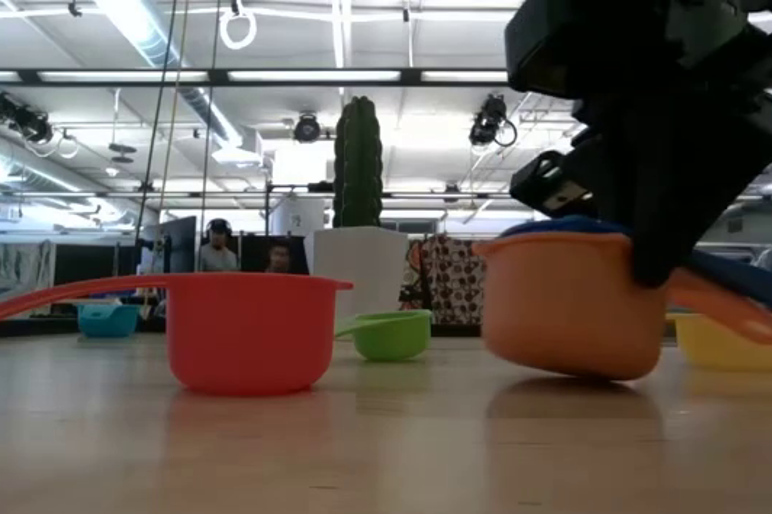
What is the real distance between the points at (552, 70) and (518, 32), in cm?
2.4
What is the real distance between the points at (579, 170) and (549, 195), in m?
0.07
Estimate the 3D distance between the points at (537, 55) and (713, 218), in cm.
10.2
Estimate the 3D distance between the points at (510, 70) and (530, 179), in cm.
6.9
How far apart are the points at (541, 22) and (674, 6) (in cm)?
5.9
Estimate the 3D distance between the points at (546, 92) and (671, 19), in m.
0.06
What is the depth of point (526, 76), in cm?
23.1
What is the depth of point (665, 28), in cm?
20.3
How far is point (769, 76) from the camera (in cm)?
17.8
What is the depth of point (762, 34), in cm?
22.5
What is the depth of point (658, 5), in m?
0.20
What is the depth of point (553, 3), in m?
0.20
